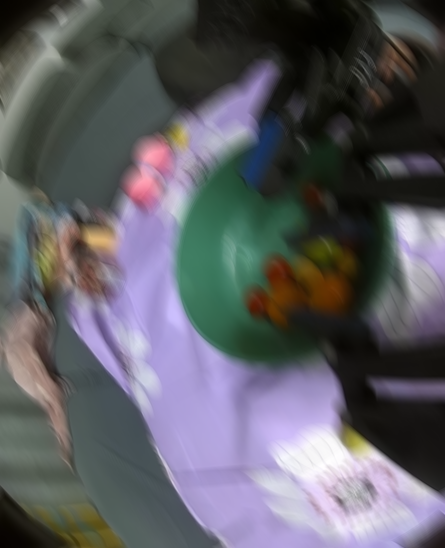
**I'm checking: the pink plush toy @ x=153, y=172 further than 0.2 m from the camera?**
yes

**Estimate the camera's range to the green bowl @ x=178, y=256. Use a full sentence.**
The green bowl @ x=178, y=256 is at a depth of 0.223 m.

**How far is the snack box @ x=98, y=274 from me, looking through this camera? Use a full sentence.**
The snack box @ x=98, y=274 has a depth from the camera of 0.453 m.

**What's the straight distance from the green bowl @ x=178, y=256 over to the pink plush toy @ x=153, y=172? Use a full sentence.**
The distance separating the green bowl @ x=178, y=256 and the pink plush toy @ x=153, y=172 is roughly 0.352 m.

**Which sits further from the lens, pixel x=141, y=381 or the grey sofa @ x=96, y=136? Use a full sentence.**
Of the two, the grey sofa @ x=96, y=136 and pixel x=141, y=381, the farther is the grey sofa @ x=96, y=136.

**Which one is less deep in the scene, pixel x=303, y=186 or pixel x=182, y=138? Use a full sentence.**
Of the two, pixel x=303, y=186 and pixel x=182, y=138, the one nearest the camera is pixel x=303, y=186.

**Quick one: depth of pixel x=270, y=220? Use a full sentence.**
Pixel x=270, y=220 lies at roughly 0.240 m from the camera.

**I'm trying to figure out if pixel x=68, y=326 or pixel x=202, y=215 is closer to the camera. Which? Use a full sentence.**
Of pixel x=68, y=326 and pixel x=202, y=215, the lower depth value goes to pixel x=202, y=215.

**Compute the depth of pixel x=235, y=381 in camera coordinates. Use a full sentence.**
The estimated depth of pixel x=235, y=381 from the camera is 0.232 m.

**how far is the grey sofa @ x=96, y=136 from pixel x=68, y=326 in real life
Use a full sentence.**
The distance of pixel x=68, y=326 from the grey sofa @ x=96, y=136 is about 0.583 m.

